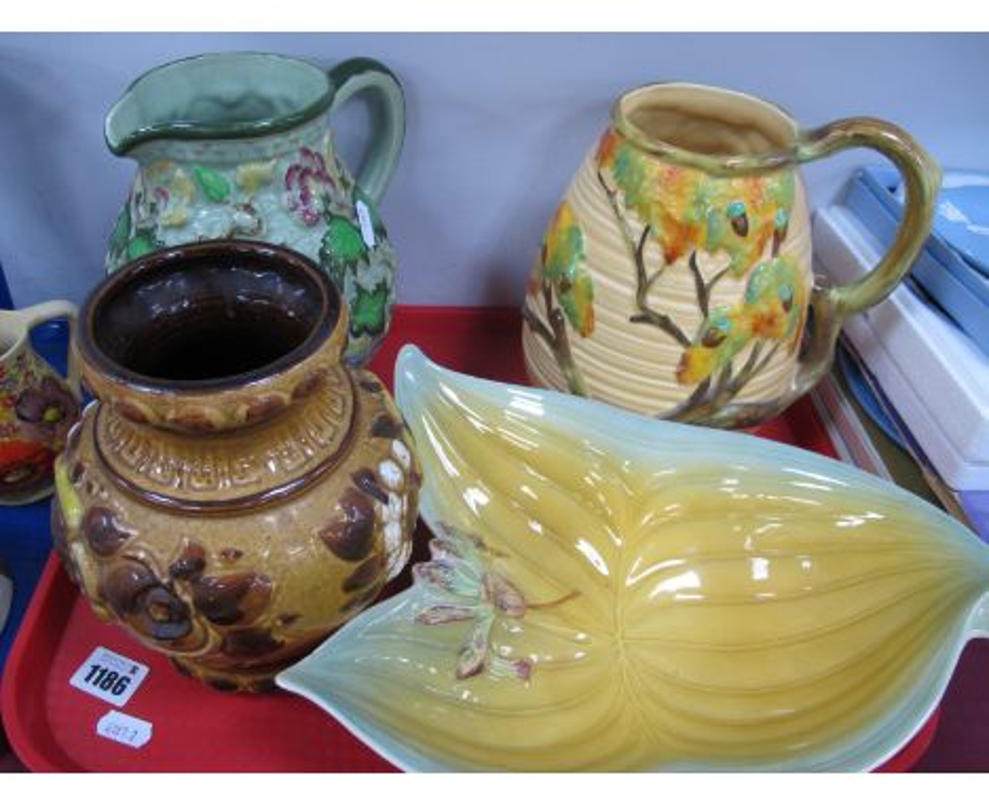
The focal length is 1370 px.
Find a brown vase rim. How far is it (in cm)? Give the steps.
Pixel: (218, 258)
Edge pixels: (77, 334), (339, 294)
Span in pixels = sqrt((339 - 77)**2 + (334 - 294)**2) = 265 px
Actual span ~ 11.3 cm
Distance = focal length * actual span / span in pixels = 1370 * 11.3 / 265 = 58.4 cm
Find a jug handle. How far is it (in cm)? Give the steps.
Pixel: (899, 250)
Edge pixels: (793, 400), (894, 125)
Span in pixels = sqrt((894 - 793)**2 + (400 - 125)**2) = 293 px
Actual span ~ 14.9 cm
Distance = focal length * actual span / span in pixels = 1370 * 14.9 / 293 = 69.7 cm
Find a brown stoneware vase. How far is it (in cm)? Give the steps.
Pixel: (231, 461)
Edge pixels: (201, 246), (256, 689)
Span in pixels = sqrt((256 - 201)**2 + (689 - 246)**2) = 446 px
Actual span ~ 18.9 cm
Distance = focal length * actual span / span in pixels = 1370 * 18.9 / 446 = 58.1 cm
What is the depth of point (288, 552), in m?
0.573
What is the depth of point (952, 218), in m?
0.793
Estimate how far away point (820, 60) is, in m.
0.793
